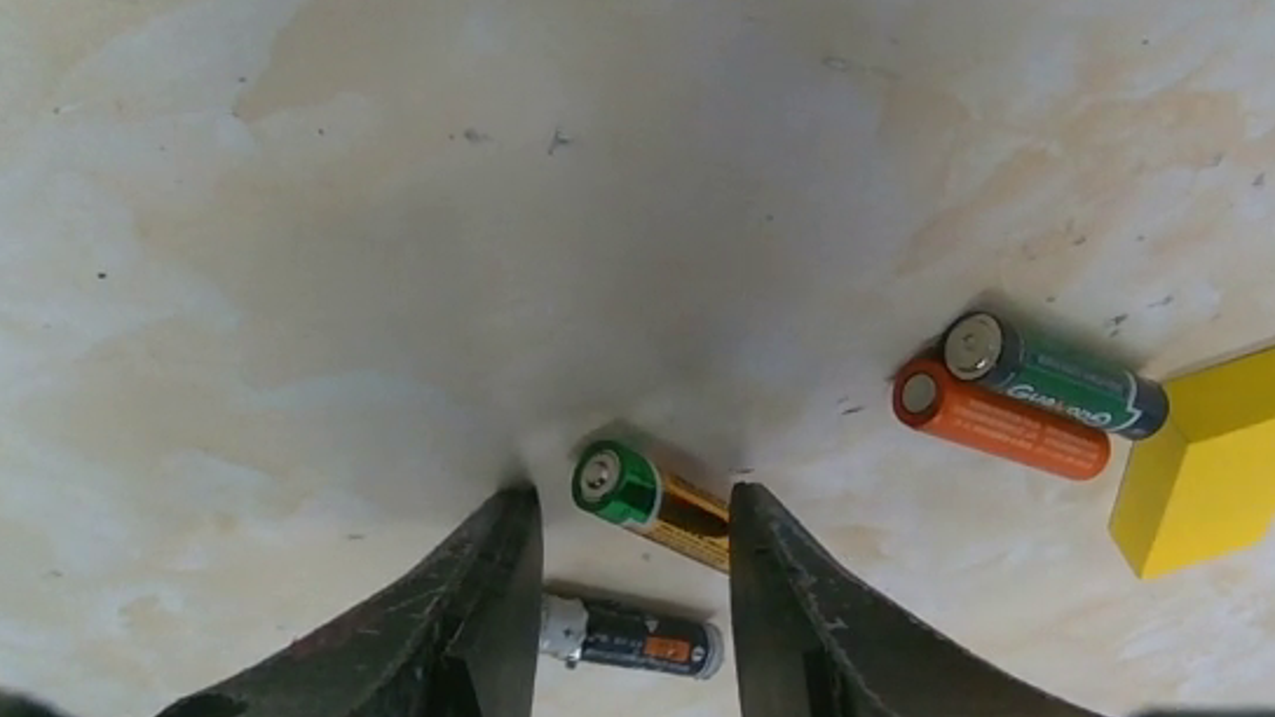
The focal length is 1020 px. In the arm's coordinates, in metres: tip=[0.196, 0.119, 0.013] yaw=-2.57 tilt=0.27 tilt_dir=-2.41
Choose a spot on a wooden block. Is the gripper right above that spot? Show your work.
Wooden block: at (1212, 469)
Where the gripper would land: (624, 500)
Offset right in the image ~ 0.097 m
Offset up in the image ~ -0.011 m (as if seen from straight overhead; perspective puts the point's pixel above the landing spot)
Image right, in the arm's axes = (cos(yaw), sin(yaw)) = (cos(-2.57), sin(-2.57)) = (-0.841, -0.541)
Image up, in the arm's axes = (-sin(yaw), cos(yaw)) = (0.541, -0.841)
Move = offset right * image right + offset up * image up = 0.097 * (-0.841, -0.541) + (-0.011) * (0.541, -0.841) = (-0.088, -0.043) m
Goal = tip + move = (0.196, 0.119) + (-0.088, -0.043) = (0.108, 0.076) m
Length of the move = sqrt((-0.088)**2 + (-0.043)**2) = 0.098 m
Lined up (within 0.02 m)? 0.098 >= 0.02, so no
